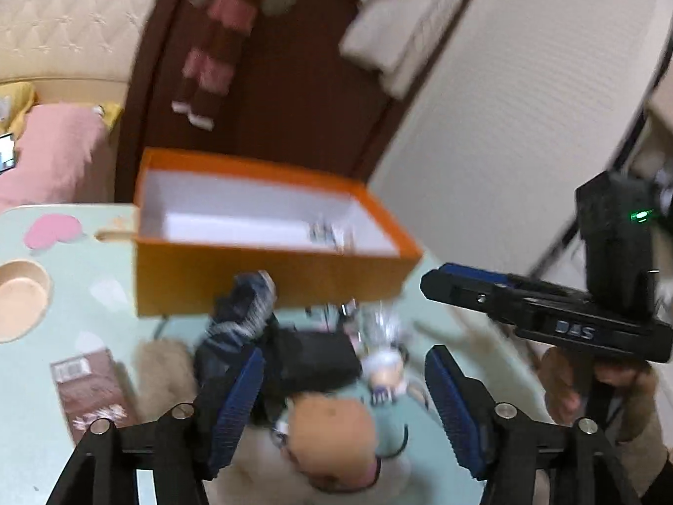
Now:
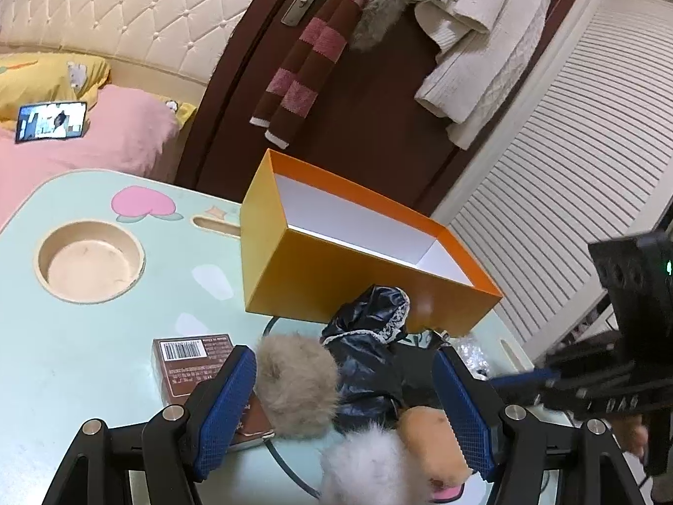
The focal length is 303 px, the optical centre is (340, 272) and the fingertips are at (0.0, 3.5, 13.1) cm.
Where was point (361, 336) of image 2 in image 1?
[222, 332]
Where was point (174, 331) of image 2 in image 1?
[74, 350]
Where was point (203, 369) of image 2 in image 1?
[88, 385]
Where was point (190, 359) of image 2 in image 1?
[78, 378]
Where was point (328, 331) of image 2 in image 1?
[208, 326]
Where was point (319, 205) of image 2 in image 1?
[211, 191]
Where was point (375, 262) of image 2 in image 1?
[242, 251]
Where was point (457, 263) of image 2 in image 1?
[377, 222]
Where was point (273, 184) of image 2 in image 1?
[144, 187]
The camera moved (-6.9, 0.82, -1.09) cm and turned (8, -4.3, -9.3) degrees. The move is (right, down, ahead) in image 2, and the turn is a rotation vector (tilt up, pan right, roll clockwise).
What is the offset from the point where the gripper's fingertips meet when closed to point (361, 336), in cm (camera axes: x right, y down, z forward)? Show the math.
In image 1: (222, 332)
Lens distortion: small
Corrected for the turn = (222, 332) rotated by (-8, 4.3, 9.3) degrees = (232, 356)
Shift in x = 232 - 361 = -129 px
Pixels from centre = 232 - 340 = -108 px
Depth = (focal length · move right - pixels from centre · move ahead) / shift = (303 · (-6.9) - (-108) · (-1.09)) / (-129) = (-2090.7 - 117.72) / (-129) = -2208.42 / (-129) = 17.1 cm
Right of the camera = (x - centre x) · depth / focal length = (361 - 340) · 17.1 / 303 = 1.2 cm
Down from the camera = (y - centre y) · depth / focal length = (336 - 272) · 17.1 / 303 = 3.6 cm
From the fingertips = (right, down, depth) - fingertips = (1.2, 3.6, 17.1) - (0.0, 3.5, 13.1) = (1.2, 0.1, 4.0) cm
Between the fingers? no
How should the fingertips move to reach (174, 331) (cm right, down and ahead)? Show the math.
In image 1: (74, 350)
Lens distortion: too large to triangulate
Depth ≈ 14.5 cm
Right of the camera ≈ -9.0 cm
Down from the camera ≈ 3.2 cm
From the fingertips = (right, down, depth) - fingertips = (-9.0, 3.2, 14.5) - (0.0, 3.5, 13.1) = (-9.0, -0.3, 1.4) cm
Between the fingers? no
